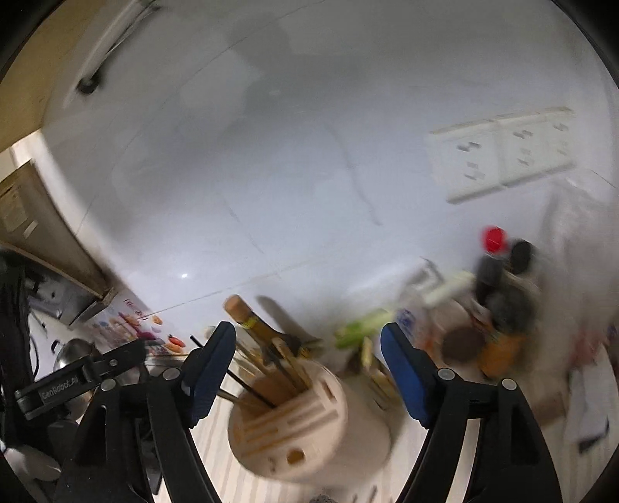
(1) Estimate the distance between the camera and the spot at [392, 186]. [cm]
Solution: 24.8 cm.
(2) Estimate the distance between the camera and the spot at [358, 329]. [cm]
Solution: 38.4 cm.
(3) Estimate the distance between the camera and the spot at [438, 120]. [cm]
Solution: 19.0 cm.
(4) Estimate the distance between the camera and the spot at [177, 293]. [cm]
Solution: 41.0 cm.
